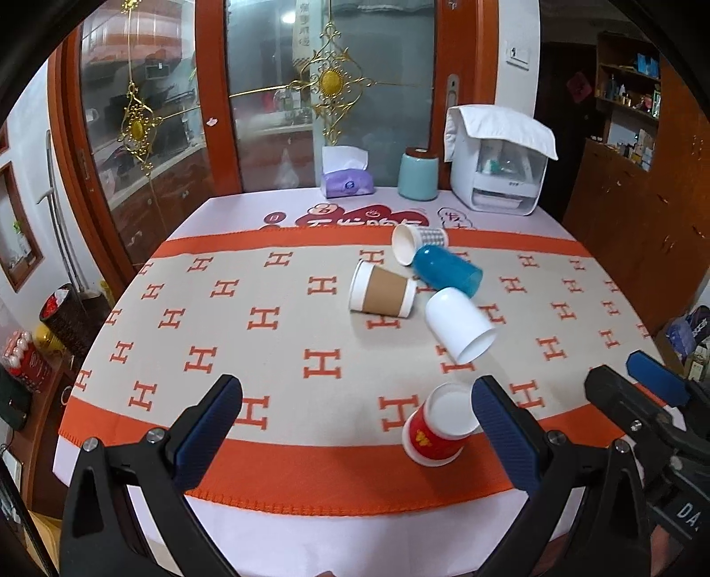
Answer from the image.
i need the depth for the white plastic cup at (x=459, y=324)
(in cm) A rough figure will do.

31 cm, roughly.

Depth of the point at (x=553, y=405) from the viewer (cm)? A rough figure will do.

That's 27 cm.

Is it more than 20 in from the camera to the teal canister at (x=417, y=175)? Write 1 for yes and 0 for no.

1

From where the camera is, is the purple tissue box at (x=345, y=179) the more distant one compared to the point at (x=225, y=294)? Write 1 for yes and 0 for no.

1

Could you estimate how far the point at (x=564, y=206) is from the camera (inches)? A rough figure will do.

71 in or so.

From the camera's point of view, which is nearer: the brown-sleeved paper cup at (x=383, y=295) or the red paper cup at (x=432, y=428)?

The red paper cup is the nearer one.

